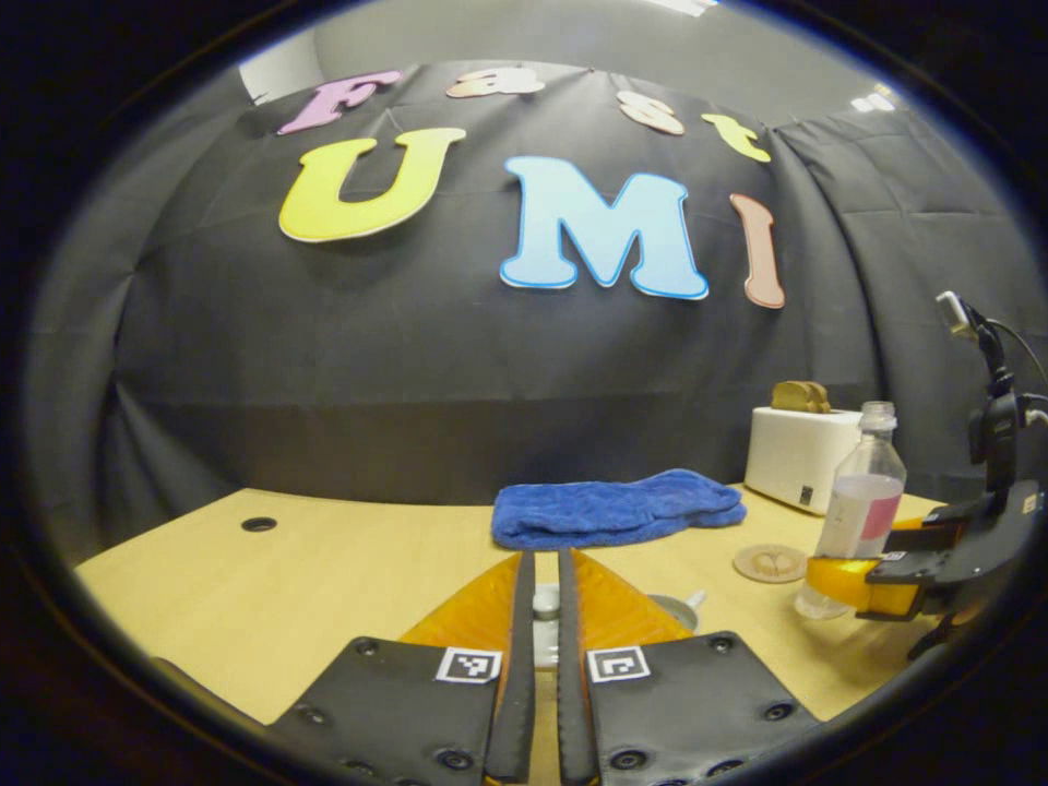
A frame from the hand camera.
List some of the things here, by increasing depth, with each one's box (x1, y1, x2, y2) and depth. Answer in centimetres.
round wooden coaster: [734, 544, 807, 583]; 28.9 cm
yellow letter U: [279, 128, 466, 242]; 42.9 cm
blue towel: [491, 469, 747, 550]; 43.9 cm
white toaster: [745, 407, 861, 515]; 44.1 cm
blue letter M: [500, 156, 708, 300]; 53.7 cm

